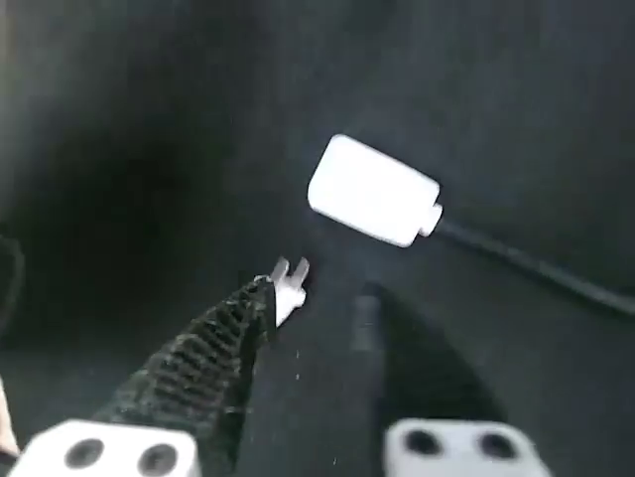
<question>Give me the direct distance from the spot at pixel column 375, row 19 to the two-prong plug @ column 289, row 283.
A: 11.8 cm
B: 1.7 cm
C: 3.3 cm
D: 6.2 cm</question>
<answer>A</answer>
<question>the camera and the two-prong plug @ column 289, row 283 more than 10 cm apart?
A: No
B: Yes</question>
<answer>B</answer>
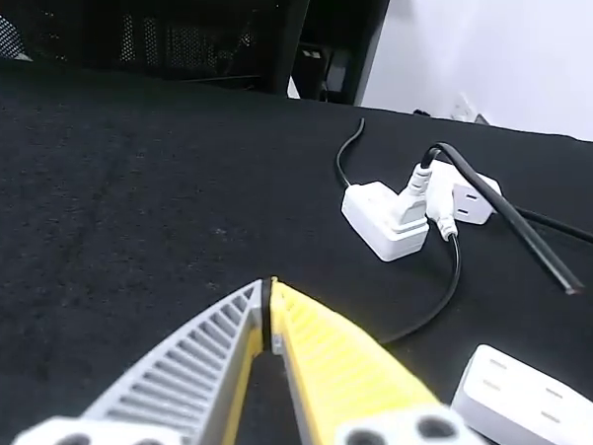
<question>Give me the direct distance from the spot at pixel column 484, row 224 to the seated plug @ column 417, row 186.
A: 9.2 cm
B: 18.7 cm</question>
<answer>A</answer>
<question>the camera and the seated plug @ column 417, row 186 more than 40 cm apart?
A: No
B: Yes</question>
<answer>A</answer>
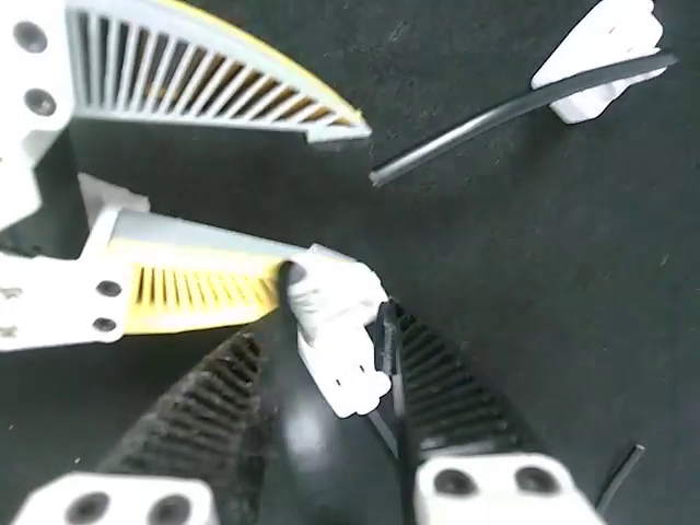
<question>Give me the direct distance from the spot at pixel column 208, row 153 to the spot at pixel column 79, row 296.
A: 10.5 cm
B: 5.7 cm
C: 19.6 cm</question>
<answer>A</answer>
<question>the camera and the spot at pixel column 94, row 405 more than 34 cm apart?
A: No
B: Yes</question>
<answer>A</answer>
